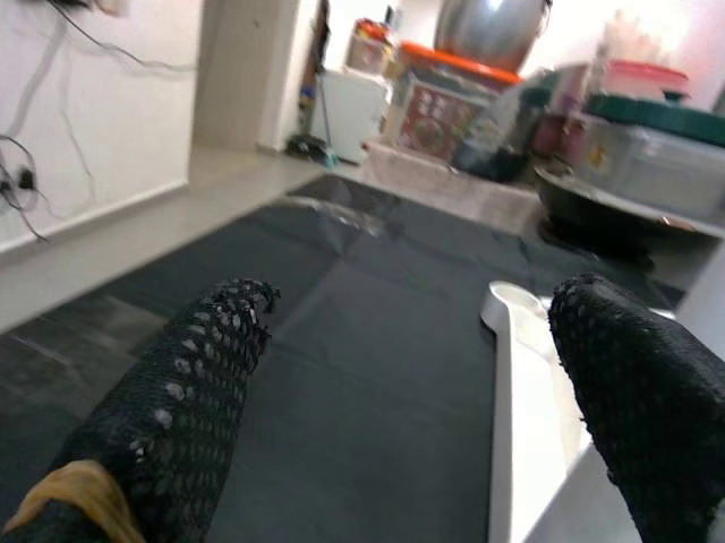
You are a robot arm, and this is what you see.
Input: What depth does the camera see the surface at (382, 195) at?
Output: 80.1 cm
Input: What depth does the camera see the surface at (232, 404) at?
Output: 7.8 cm
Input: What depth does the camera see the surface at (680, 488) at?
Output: 6.2 cm
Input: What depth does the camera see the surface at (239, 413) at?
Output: 8.2 cm
